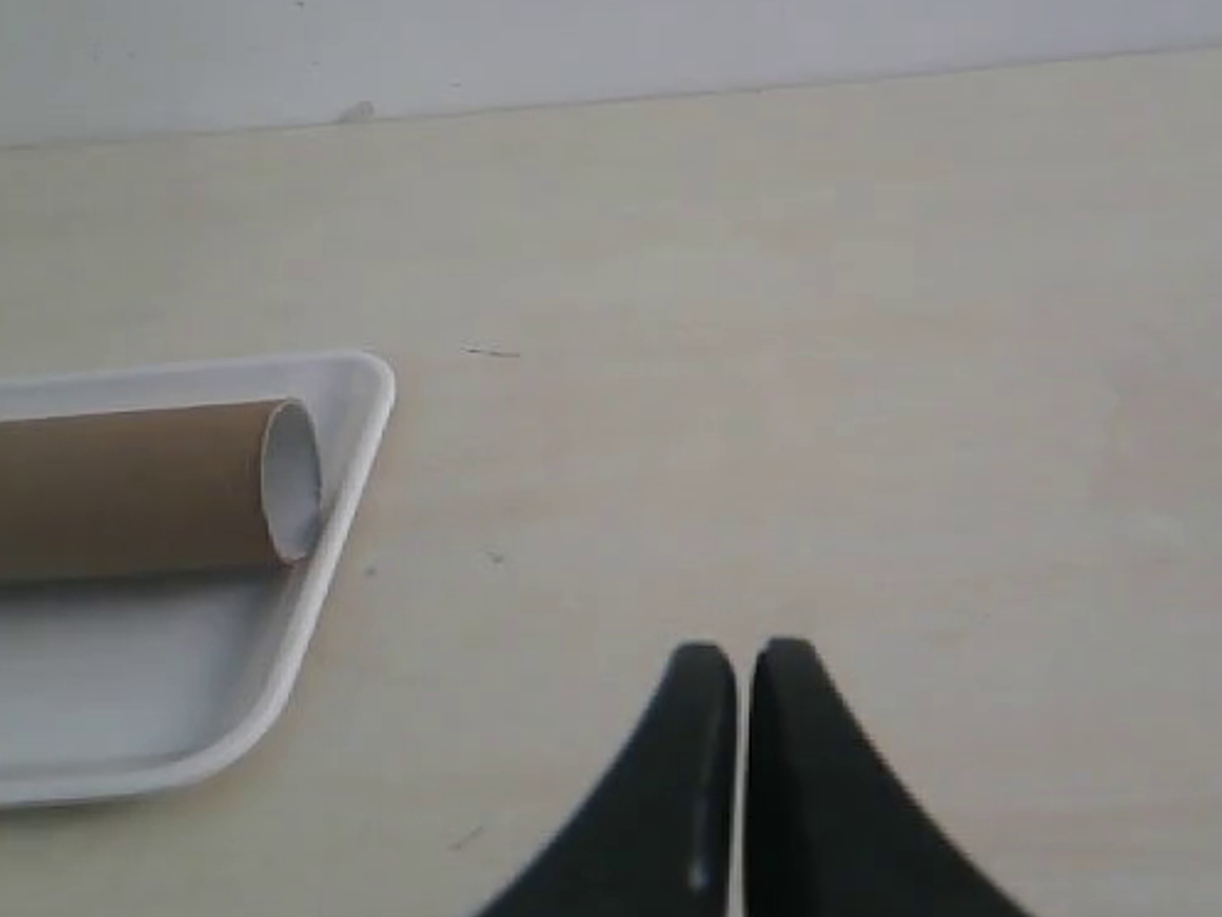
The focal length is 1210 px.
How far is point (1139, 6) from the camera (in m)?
0.646
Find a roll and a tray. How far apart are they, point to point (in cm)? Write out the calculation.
Roll: at (173, 491), depth ~ 35.3 cm
Tray: at (107, 688), depth ~ 34.9 cm
Gap in the image plane ~ 5.8 cm
Depth gap = 35.3 - 34.9 = 0.4 cm
Straight-line distance = sqrt(gap in the image plane**2 + depth gap**2) = sqrt(5.8**2 + 0.4**2) = 5.8 cm
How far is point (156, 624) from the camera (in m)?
0.367
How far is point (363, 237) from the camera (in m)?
0.565
